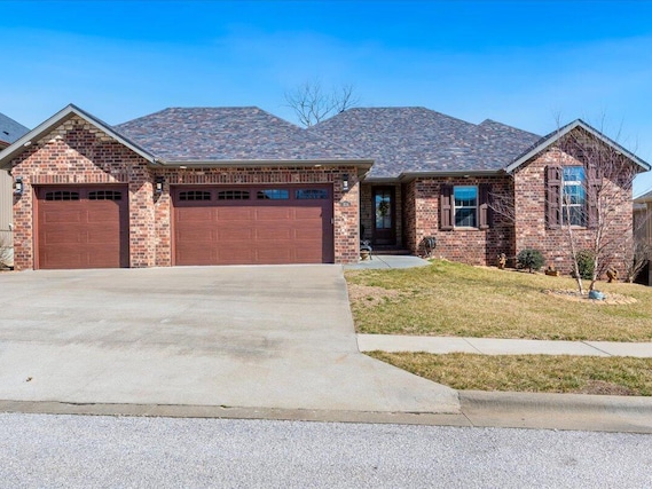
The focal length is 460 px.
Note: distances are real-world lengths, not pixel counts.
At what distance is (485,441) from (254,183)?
11.4m

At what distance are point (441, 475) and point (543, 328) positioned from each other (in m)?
4.64

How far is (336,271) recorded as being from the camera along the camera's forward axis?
1236 cm

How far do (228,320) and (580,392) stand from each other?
4.84m

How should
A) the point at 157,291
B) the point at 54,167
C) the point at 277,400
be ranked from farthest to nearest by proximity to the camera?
1. the point at 54,167
2. the point at 157,291
3. the point at 277,400

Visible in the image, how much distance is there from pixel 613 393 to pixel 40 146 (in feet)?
49.3

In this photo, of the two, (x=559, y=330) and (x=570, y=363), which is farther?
(x=559, y=330)

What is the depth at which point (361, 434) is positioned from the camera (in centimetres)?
369

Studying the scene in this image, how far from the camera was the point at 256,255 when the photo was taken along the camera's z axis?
14.1 meters

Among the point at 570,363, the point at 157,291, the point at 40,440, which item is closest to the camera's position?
the point at 40,440

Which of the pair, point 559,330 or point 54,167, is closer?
point 559,330

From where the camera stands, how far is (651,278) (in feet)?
59.2

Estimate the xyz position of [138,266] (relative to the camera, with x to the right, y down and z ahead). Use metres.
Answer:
(-5.53, 0.64, 13.63)

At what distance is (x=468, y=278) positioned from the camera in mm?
12075

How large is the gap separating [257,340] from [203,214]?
8717 millimetres

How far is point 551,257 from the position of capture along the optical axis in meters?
15.9

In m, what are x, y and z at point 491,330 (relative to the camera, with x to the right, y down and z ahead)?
(2.42, 1.26, 6.80)

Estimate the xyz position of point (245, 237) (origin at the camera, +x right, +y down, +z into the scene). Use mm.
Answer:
(-2440, -210, 14098)

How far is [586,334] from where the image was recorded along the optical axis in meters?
6.65

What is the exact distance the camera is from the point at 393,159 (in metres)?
18.1

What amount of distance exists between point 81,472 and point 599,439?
3814 mm

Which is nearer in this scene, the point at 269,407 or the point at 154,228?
the point at 269,407

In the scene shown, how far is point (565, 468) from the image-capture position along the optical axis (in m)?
3.18
